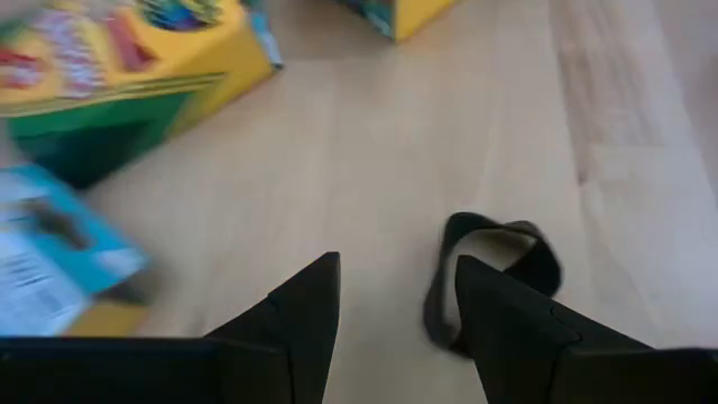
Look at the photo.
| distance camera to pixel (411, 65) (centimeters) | 14.9 |
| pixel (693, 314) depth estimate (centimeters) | 10.9 |
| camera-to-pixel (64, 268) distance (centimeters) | 11.3 |
